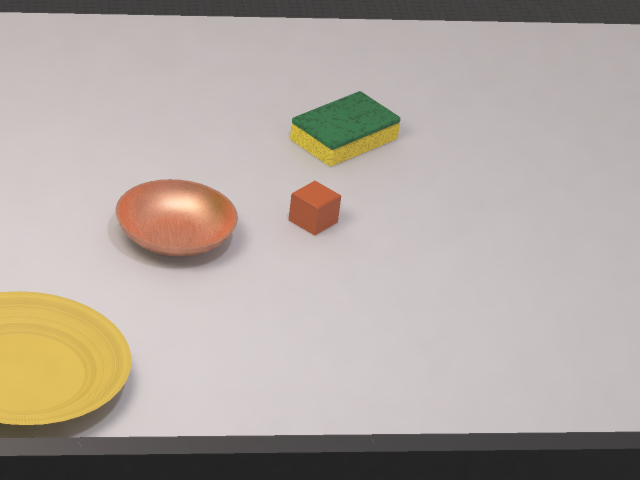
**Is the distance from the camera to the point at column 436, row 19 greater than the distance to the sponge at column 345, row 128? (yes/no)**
Yes.

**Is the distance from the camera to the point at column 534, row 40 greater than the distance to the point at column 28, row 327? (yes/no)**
Yes.

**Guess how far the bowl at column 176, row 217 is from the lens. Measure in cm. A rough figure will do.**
233 cm.

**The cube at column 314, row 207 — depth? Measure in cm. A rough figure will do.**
232 cm.

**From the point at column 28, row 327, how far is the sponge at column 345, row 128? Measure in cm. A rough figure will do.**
43 cm.

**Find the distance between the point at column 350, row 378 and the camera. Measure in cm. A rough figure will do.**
216 cm.

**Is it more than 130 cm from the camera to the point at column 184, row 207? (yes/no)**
Yes.

